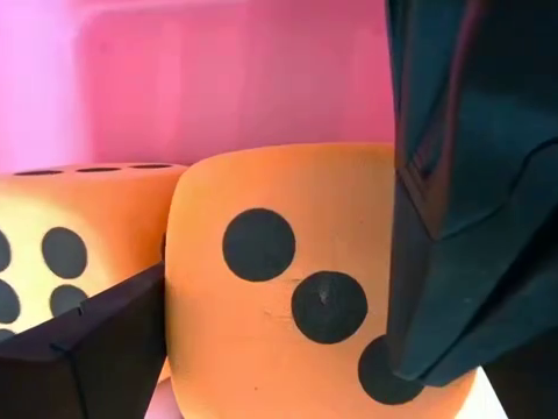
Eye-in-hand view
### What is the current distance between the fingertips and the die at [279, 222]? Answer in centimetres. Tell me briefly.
It measures 3.4 cm.

